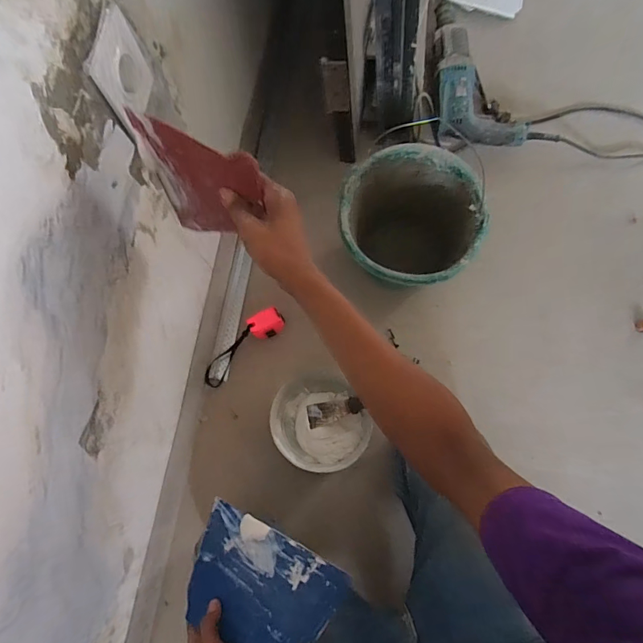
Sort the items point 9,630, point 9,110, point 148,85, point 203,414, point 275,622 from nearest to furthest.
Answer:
1. point 9,110
2. point 9,630
3. point 275,622
4. point 148,85
5. point 203,414

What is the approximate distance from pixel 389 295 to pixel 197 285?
0.37 m

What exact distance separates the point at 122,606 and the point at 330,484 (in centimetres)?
37.6

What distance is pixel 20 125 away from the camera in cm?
35.8

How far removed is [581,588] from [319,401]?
1.897 feet

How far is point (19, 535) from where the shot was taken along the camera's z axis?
388mm

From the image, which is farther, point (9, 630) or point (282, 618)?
point (282, 618)

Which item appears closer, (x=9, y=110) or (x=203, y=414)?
(x=9, y=110)

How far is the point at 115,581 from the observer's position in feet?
1.85

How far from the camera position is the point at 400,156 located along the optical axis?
2.485 ft

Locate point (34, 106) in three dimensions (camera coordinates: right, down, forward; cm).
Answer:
(-23.4, -17.3, 36.9)

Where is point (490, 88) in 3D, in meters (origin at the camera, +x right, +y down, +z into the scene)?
(0.425, -0.571, 1.046)

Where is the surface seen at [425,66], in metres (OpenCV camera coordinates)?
(0.236, -0.560, 0.952)

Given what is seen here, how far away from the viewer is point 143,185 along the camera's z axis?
0.54m

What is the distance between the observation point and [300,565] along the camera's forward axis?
478 millimetres

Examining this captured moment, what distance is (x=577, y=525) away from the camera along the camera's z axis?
0.26 m

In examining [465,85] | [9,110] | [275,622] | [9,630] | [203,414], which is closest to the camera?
[9,110]

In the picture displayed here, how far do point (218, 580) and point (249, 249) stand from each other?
42.2cm

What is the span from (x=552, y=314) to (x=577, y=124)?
0.44 metres

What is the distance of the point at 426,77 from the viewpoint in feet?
3.13

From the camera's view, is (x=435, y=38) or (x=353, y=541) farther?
(x=435, y=38)

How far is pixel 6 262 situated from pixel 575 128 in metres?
1.10

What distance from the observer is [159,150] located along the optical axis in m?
0.43
